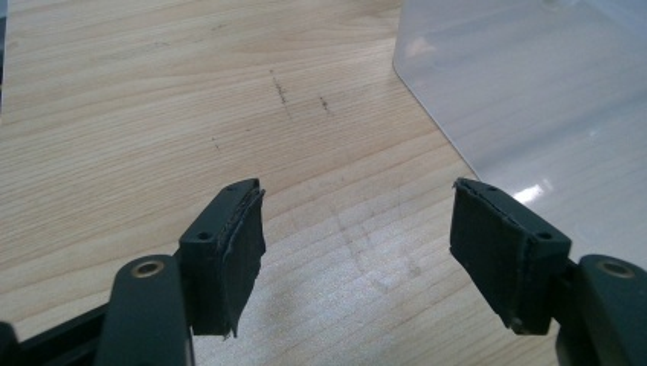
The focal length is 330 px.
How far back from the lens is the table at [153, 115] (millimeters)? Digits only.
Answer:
186
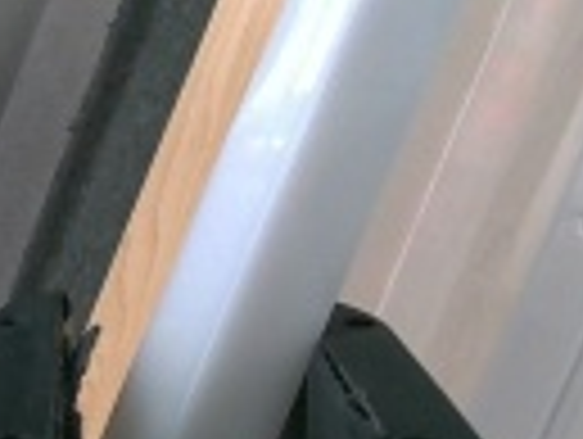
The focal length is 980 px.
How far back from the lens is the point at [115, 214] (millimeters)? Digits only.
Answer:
1406
